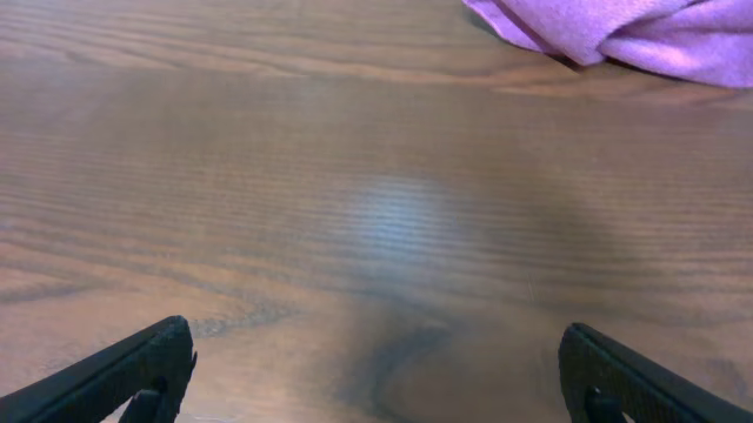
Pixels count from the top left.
- For the fingers to point straight at the cloth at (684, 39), how much horizontal and vertical travel is needed (cm)?
- That's 21.5 centimetres to the right and 7.0 centimetres up.
- how far forward along the approach axis is the cloth relative to the finger tips
Use cm.
- 21.8 centimetres or so.
